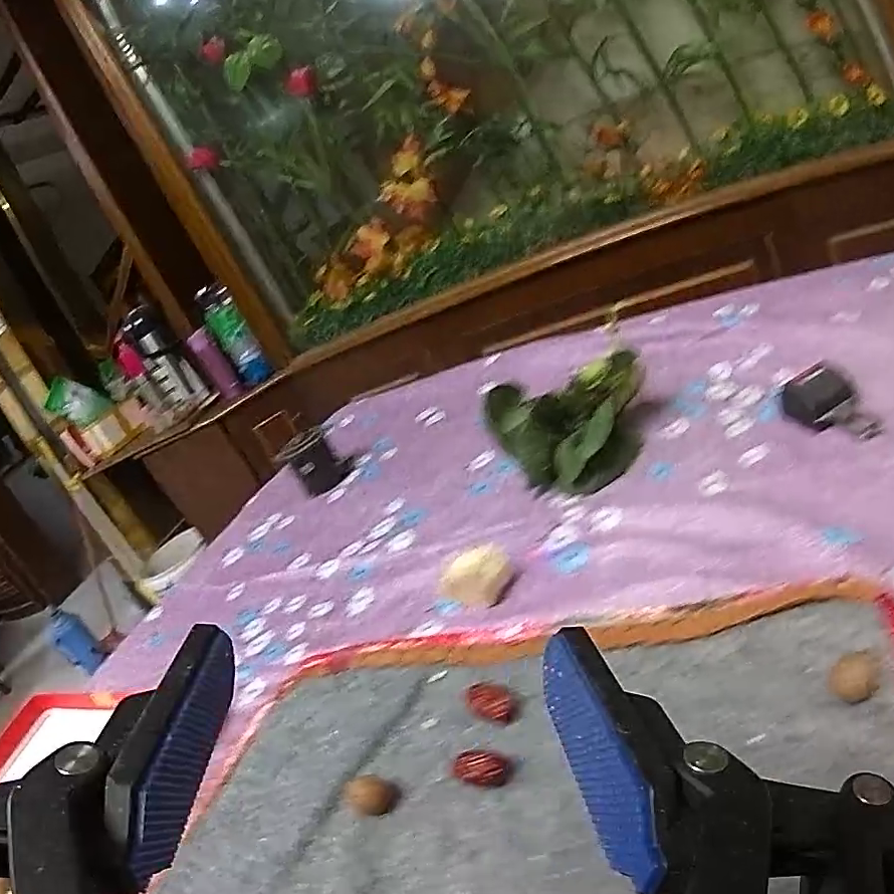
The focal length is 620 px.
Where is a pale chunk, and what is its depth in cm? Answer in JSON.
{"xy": [478, 575], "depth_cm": 38.8}
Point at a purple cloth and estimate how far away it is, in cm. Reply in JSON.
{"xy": [870, 489], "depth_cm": 27.9}
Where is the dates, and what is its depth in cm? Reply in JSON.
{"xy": [483, 767], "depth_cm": 26.4}
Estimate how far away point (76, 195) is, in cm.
401.4
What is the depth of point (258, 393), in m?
1.678
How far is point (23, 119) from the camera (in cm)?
318.7
